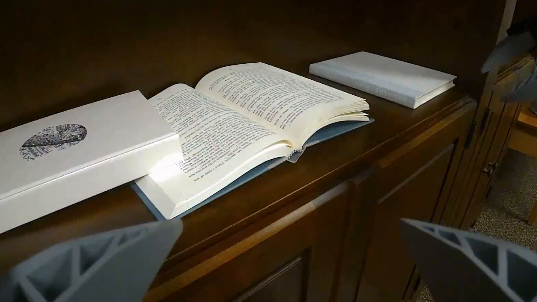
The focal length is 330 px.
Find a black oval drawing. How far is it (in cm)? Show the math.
Position in the image: (61, 137)
Endpoints: (19, 151), (84, 127)
Span in pixels = √((84 - 19)² + (151 - 127)²) = 69 px
Real span ≈ 7.3 cm
Depth = focal length × real span / span in pixels = 330 × 7.3 / 69 = 34.9 cm
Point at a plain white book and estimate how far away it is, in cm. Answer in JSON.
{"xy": [15, 176], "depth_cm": 27.8}
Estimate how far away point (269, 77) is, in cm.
51.3
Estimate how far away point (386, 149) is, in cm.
45.2
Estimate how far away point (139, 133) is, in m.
0.345
